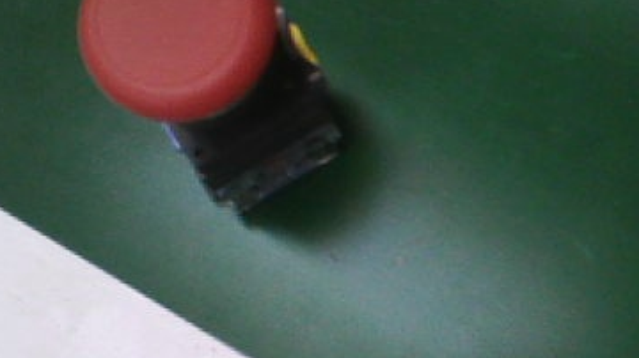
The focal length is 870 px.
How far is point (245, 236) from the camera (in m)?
0.23
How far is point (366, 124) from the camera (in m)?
0.23
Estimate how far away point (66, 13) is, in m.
0.25
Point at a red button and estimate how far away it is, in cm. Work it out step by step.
Pixel: (178, 31)
Opposite edges: (78, 24), (276, 24)
Apparent size = 276 − 78 = 198 px
Real size ≈ 3.5 cm
Depth = focal length × real size ÷ apparent size = 870 × 3.5 ÷ 198 = 15.4 cm
